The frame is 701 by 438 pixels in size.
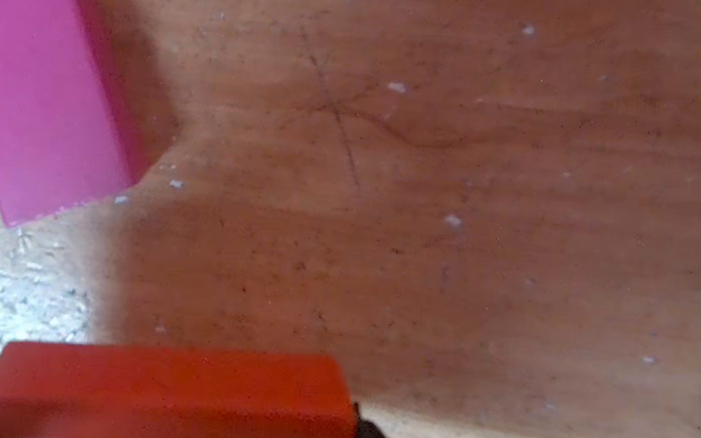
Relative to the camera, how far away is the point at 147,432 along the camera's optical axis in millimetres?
88

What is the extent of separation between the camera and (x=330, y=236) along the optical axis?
123 mm

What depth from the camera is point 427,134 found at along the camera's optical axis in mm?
121

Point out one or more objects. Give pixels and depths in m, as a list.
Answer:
- magenta block (21, 42): 0.089 m

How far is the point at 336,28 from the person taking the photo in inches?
4.45

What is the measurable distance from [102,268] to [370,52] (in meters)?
0.071

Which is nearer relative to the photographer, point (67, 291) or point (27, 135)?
point (27, 135)

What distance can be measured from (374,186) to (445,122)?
18 millimetres

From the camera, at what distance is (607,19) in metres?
0.121

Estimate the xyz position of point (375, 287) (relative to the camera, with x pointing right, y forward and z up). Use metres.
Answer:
(0.004, 0.126, -0.013)

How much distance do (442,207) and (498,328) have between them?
0.084 feet

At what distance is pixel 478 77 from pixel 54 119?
8.2 centimetres

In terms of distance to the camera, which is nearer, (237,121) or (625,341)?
(237,121)

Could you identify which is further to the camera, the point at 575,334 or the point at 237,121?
the point at 575,334

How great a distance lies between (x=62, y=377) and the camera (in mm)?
87

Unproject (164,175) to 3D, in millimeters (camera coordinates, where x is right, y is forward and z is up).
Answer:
(-39, 114, 8)

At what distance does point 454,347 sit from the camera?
13.2 cm

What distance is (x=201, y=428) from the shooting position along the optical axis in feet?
0.294
